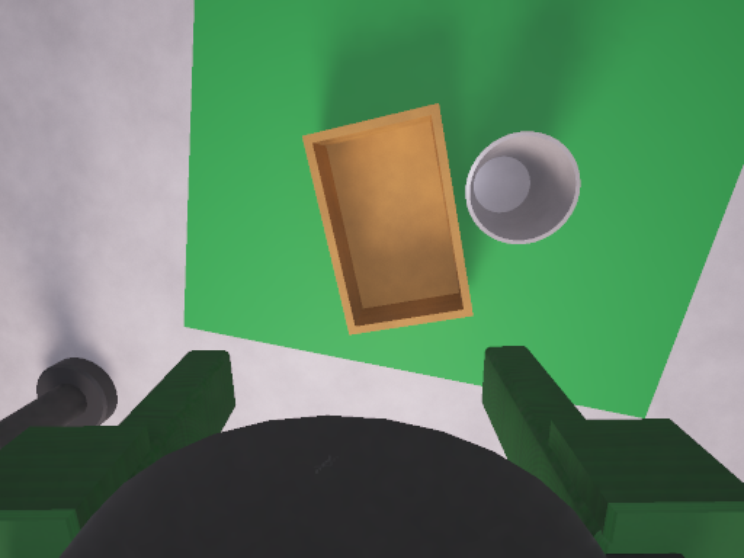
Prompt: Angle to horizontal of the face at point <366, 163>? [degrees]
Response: 0

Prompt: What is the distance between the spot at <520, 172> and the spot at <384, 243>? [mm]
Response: 142

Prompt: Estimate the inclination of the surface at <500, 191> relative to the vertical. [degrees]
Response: 90

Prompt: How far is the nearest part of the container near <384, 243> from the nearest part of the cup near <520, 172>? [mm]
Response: 11

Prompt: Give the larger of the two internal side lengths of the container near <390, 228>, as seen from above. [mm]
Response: 164

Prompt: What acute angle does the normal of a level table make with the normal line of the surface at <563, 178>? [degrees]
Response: 82

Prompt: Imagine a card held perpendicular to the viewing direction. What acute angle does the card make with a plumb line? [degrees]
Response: 73

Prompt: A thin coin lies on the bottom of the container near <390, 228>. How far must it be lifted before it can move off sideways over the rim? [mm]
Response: 50

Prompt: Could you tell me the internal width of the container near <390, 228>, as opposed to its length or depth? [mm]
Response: 99

